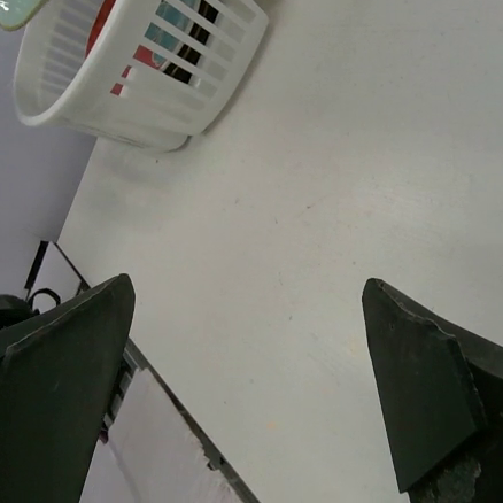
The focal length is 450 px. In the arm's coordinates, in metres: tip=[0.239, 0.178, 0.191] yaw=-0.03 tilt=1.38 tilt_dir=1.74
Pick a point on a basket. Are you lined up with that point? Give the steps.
Basket: at (137, 51)
Spot straight below the gripper: (466, 348)
Error right in the image: about -0.209 m
Error up in the image: about 0.285 m
Image right, in the arm's axes = (cos(yaw), sin(yaw)) = (cos(-0.03), sin(-0.03)) = (1.000, -0.030)
Image up, in the arm's axes = (-sin(yaw), cos(yaw)) = (0.030, 1.000)
Move = error right * image right + error up * image up = -0.209 * (1.000, -0.030) + 0.285 * (0.030, 1.000) = (-0.200, 0.291) m
Goal = tip + move = (0.239, 0.178) + (-0.200, 0.291) = (0.039, 0.469) m
Length of the move = sqrt((-0.200)^2 + 0.291^2) = 0.353 m
Lined up (within 0.02 m)? 0.353 >= 0.02, so no
